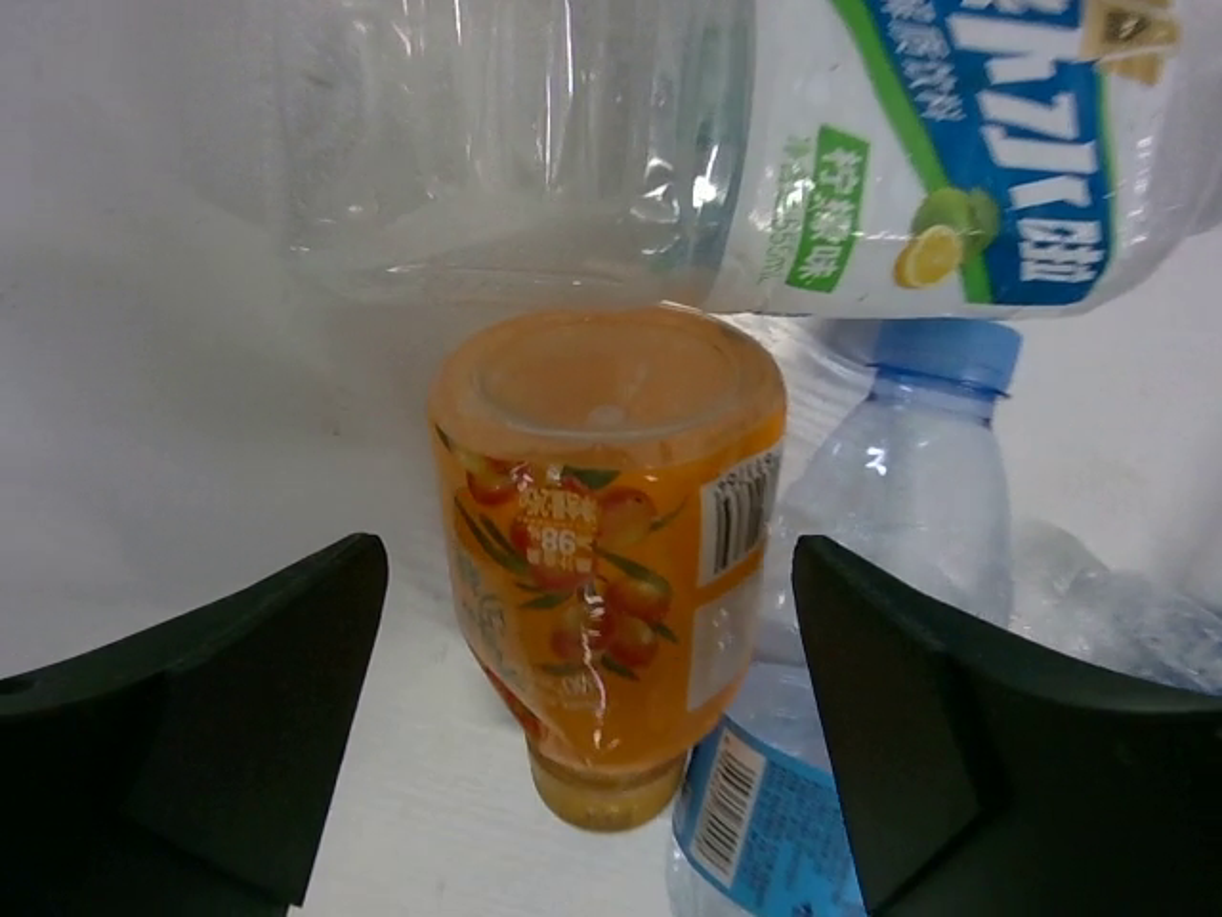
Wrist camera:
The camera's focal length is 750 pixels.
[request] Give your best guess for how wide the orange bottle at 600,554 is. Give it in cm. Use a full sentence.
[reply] A grasp on the orange bottle at 600,554 requires a jaw opening of about 5.4 centimeters.
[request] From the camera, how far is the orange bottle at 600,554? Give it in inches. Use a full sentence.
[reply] The orange bottle at 600,554 appears at a camera distance of 4.4 inches.
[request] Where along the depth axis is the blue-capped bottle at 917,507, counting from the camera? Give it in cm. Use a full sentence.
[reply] The depth of the blue-capped bottle at 917,507 is 20.4 centimeters.
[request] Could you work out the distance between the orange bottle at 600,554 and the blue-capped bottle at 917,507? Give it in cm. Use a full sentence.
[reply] distance from the orange bottle at 600,554 to the blue-capped bottle at 917,507 is roughly 12.5 centimeters
